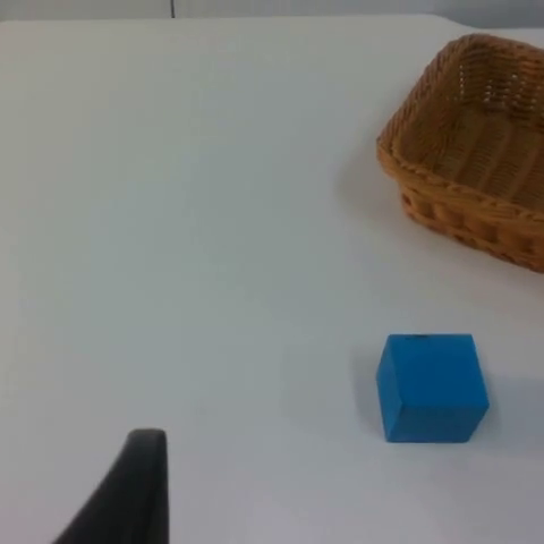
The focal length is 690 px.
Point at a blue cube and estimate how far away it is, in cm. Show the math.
Position in the image: (431, 387)
Opposite edges: (377, 388), (486, 388)
Apparent size = 486 − 377 = 109 px
True size ≈ 6.6 cm
Depth = focal length × true size ÷ apparent size = 690 × 6.6 ÷ 109 = 41.8 cm
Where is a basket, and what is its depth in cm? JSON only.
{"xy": [465, 209], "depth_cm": 47.2}
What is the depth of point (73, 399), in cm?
46.5
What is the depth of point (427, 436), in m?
0.42
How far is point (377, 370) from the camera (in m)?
0.45
